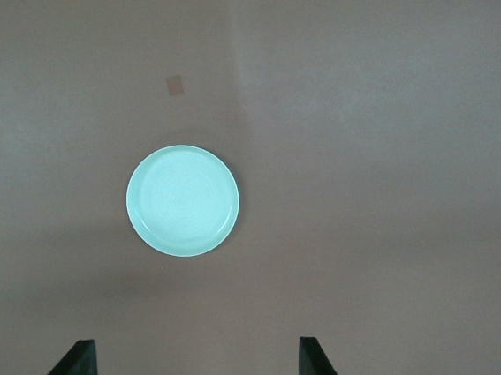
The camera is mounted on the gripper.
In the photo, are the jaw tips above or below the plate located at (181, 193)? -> The jaw tips appear below the plate located at (181, 193) in the photo.
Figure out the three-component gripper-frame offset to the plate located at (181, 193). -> Go 5.6cm to the left, 6.3cm up and 41.0cm forward.
